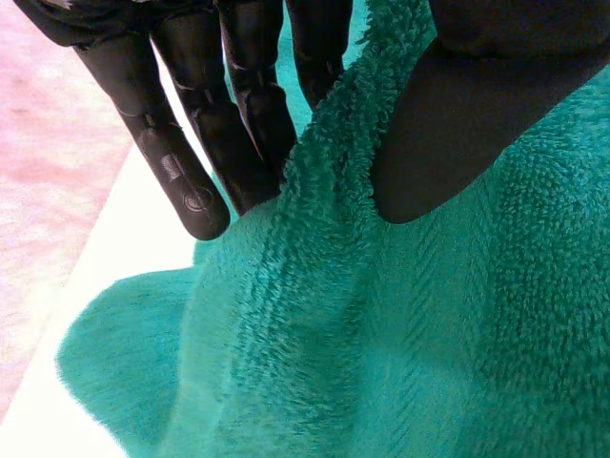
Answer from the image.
[INFO] point (103, 100) or point (27, 267) nearer camera: point (27, 267)
[INFO] point (97, 216) ↔ point (120, 200) distance (inches): 3.0
[INFO] depth to point (117, 151) (inches): 23.6
